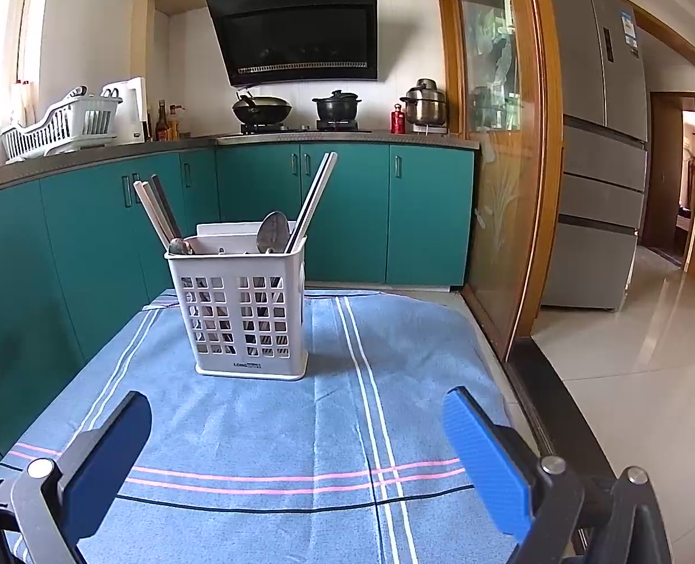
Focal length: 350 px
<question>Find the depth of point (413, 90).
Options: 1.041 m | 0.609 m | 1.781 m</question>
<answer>1.781 m</answer>
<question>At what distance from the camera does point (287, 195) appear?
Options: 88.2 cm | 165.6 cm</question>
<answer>165.6 cm</answer>
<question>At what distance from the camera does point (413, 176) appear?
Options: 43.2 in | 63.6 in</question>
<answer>63.6 in</answer>
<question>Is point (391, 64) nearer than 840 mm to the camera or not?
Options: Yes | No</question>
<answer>No</answer>
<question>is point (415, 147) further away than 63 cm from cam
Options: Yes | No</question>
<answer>Yes</answer>
